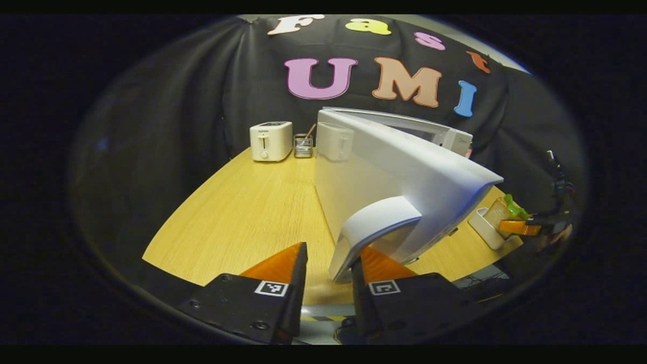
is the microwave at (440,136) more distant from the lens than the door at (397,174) Yes
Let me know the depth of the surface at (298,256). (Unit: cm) 11.1 cm
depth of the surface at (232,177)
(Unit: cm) 46.9 cm
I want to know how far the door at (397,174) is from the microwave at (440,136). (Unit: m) 0.361 m
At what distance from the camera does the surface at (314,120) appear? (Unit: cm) 74.5 cm
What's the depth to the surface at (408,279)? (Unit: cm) 7.1 cm
